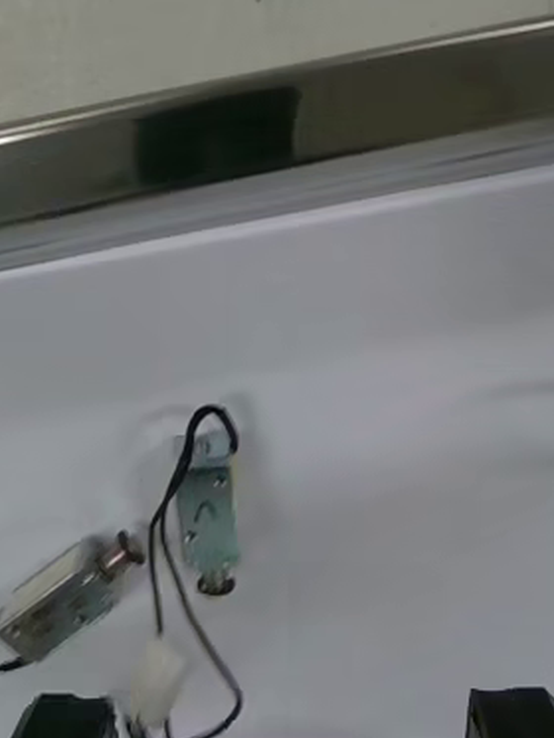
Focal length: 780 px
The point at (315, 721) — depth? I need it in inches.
About 6.4 in from the camera.
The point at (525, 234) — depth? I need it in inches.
About 5.2 in from the camera.
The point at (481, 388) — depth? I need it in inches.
About 5.5 in from the camera.
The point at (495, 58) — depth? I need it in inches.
About 3.7 in from the camera.
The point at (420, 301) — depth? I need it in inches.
About 5.3 in from the camera.
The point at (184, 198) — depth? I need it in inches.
About 4.0 in from the camera.
